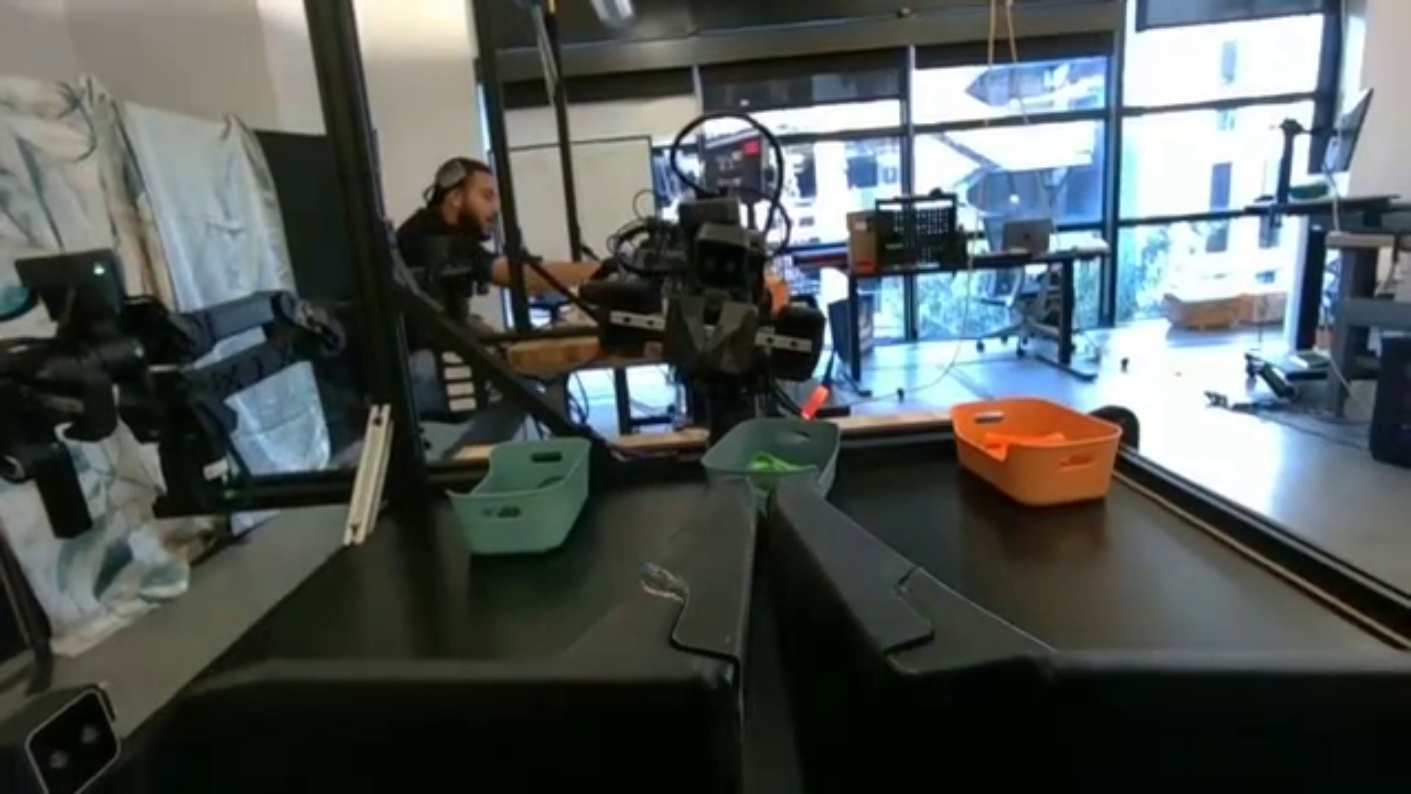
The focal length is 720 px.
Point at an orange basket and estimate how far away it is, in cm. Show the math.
Pixel: (1041, 451)
Edge pixels: (960, 452), (1116, 452)
Size in pixels = 1116 − 960 = 156 px
Actual size ≈ 13.4 cm
Distance = focal length × actual size ÷ size in pixels = 720 × 13.4 ÷ 156 = 61.8 cm
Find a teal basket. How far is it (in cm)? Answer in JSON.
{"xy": [801, 442], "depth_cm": 72.9}
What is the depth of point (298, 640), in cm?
49.7
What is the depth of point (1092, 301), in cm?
458.8
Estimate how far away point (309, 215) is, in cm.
364.7
